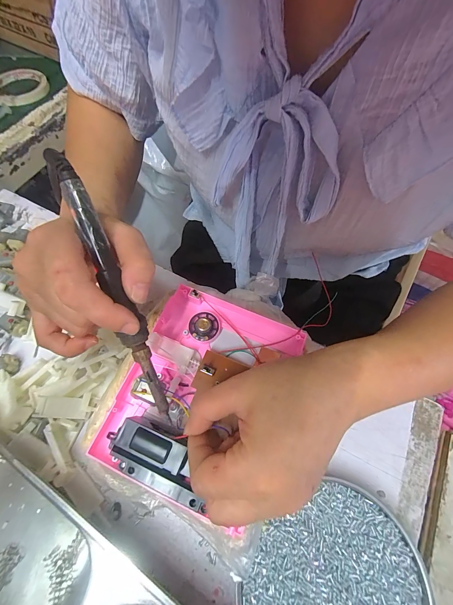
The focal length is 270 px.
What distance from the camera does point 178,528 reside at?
0.22 m

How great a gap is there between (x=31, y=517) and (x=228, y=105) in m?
0.36

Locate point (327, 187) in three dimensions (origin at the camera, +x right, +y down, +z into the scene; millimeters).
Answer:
(79, -89, 210)

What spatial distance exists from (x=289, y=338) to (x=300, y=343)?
0.01 metres

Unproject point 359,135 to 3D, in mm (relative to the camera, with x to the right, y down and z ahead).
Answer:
(89, -110, 180)

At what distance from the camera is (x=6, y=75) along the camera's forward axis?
492 mm

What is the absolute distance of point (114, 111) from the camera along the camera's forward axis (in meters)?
0.30

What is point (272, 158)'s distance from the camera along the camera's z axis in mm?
223

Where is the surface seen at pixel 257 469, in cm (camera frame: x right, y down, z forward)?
(1.6, 8.8, 14.1)

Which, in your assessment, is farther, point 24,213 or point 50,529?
point 24,213

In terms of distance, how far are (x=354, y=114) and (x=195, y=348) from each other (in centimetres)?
21.4

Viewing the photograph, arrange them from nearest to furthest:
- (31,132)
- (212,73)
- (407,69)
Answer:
(407,69)
(212,73)
(31,132)

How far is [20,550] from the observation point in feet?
0.69

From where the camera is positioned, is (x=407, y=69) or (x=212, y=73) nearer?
(x=407, y=69)

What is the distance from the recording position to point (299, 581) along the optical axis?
0.20 m

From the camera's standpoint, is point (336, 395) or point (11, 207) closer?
point (336, 395)

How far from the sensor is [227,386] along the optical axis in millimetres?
177

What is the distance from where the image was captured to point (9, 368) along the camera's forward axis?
0.27 metres

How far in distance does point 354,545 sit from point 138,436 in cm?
18.5

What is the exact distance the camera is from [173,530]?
0.22m

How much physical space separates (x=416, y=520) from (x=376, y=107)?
317 mm

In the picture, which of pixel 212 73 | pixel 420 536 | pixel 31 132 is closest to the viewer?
pixel 212 73
